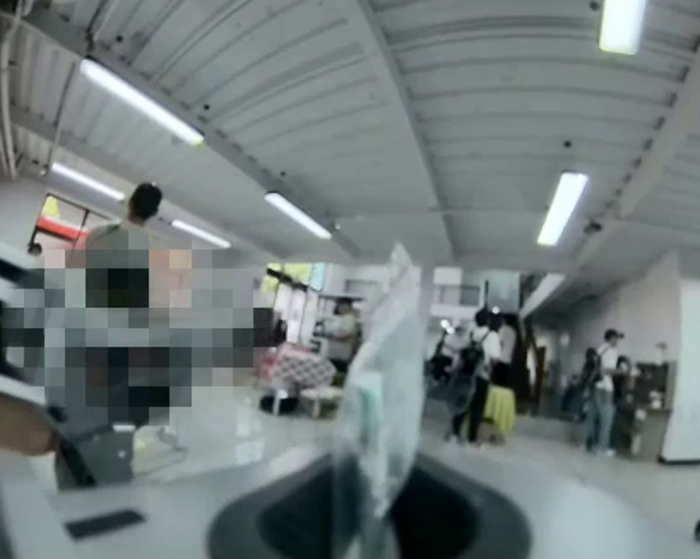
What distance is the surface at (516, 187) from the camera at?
2.34 m
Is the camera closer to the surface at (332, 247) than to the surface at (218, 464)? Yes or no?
no
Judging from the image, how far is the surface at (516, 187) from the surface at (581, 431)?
3.68 m
